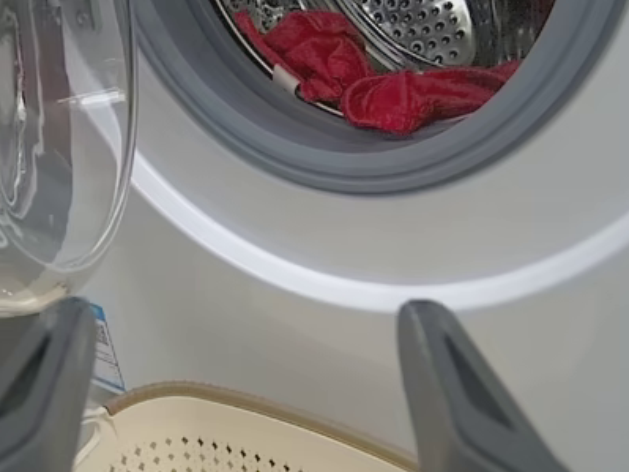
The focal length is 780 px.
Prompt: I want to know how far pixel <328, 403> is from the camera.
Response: 0.585 metres

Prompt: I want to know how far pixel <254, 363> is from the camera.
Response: 0.604 metres

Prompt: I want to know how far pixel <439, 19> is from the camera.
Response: 0.818 metres

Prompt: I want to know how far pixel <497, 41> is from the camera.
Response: 0.796 metres

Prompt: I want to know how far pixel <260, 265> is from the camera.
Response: 0.560 metres

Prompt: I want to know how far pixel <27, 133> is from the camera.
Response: 0.344 metres

